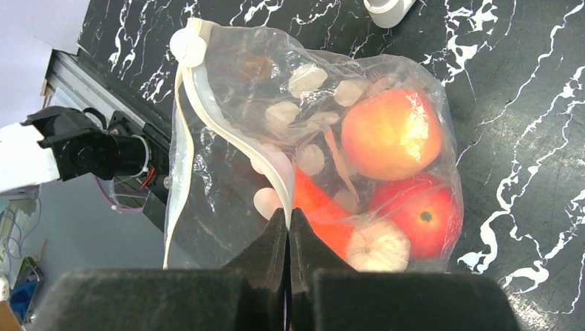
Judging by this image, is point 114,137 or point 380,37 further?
point 114,137

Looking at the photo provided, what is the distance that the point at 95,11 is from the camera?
0.574 metres

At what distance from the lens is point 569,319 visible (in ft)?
0.875

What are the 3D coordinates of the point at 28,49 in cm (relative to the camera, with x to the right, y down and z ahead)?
(-48.9, -21.5, 59.1)

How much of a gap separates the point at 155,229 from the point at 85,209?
0.193 metres

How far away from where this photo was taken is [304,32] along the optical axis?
0.384 metres

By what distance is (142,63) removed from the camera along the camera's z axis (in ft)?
1.691

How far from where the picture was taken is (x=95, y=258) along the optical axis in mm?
576

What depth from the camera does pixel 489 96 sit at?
29.6 centimetres

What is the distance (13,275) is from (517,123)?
993 mm

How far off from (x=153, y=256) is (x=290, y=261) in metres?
0.485

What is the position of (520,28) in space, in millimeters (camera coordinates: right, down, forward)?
(203, -122, 285)

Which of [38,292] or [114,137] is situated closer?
[114,137]

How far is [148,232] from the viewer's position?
50.9 cm

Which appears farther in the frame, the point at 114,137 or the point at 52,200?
the point at 52,200

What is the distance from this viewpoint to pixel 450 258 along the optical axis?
0.309m

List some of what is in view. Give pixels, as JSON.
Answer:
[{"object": "red tomato", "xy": [424, 217]}]

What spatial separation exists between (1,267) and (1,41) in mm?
535
